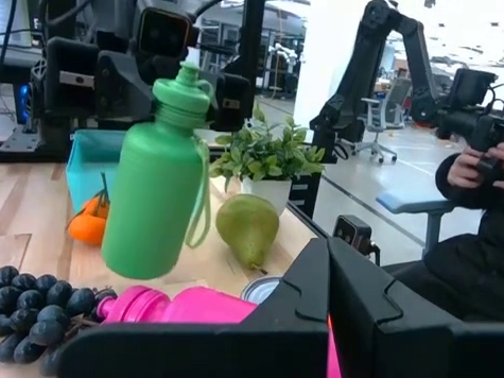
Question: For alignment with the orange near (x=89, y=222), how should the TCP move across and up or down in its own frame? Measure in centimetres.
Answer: Go 24.9 cm to the left and 11.4 cm down.

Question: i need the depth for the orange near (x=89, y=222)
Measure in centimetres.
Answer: It's 39.3 cm away.

